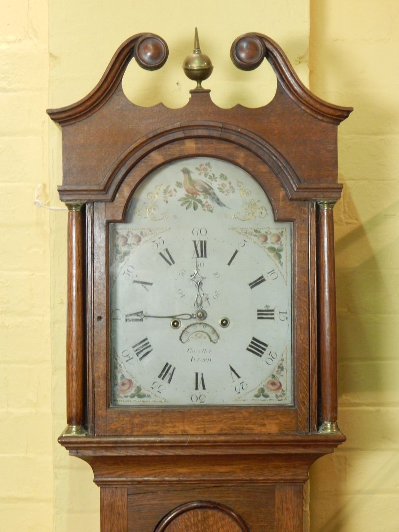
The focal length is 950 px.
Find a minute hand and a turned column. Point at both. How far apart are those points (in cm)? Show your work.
Minute hand: at (143, 315), depth ≈ 164.4 cm
Turned column: at (326, 316), depth ≈ 163.5 cm
Gap in the image plane ≈ 31.6 cm
Depth gap = 164.4 - 163.5 = 0.9 cm
Total distance = sqrt(gap in the image plane^2 + depth gap^2) = sqrt(31.6^2 + 0.9^2) = 31.6 cm
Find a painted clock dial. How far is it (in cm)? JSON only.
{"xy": [200, 291], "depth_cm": 164.5}
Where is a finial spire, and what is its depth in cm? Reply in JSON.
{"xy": [197, 64], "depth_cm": 163.7}
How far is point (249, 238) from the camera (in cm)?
165.3
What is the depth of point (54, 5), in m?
1.81
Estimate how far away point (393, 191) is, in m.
1.90
